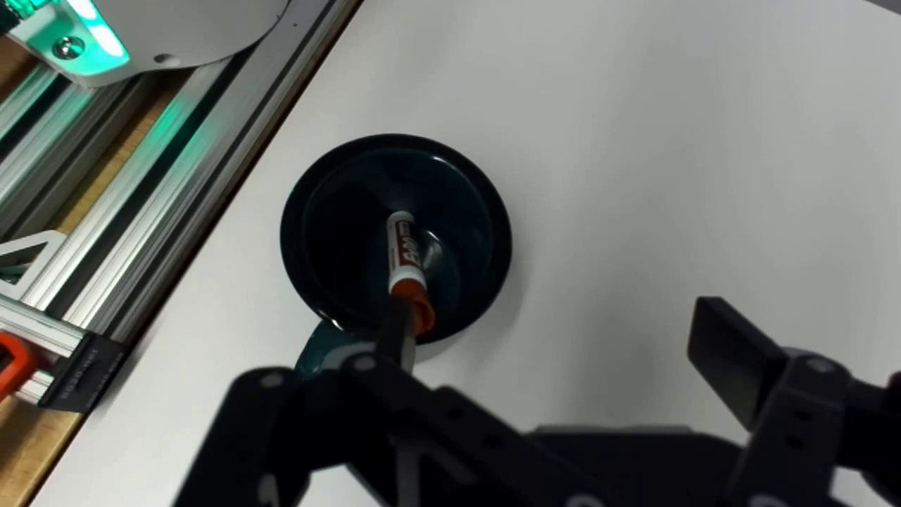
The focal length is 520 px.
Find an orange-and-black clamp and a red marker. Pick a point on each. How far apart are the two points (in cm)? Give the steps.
Orange-and-black clamp: at (20, 358), depth ≈ 23.3 cm
Red marker: at (405, 263), depth ≈ 23.5 cm
Difference across the image ≈ 17.9 cm
Depth difference = 23.5 - 23.3 = 0.2 cm
Straight-line distance = sqrt(difference across the image^2 + depth difference^2) = sqrt(17.9^2 + 0.2^2) = 17.9 cm
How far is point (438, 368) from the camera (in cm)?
30.3
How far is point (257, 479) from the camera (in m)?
0.082
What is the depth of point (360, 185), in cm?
26.4
